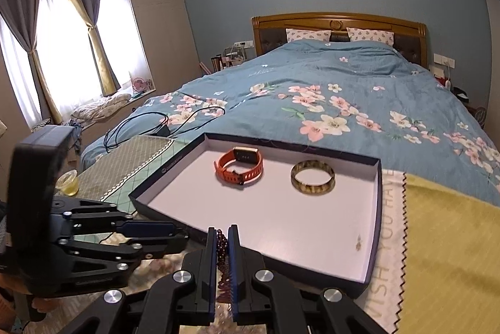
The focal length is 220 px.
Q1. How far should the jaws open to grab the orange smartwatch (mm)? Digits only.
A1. 71

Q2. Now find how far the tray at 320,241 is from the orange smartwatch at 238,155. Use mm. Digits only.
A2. 187

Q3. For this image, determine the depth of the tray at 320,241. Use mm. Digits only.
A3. 210

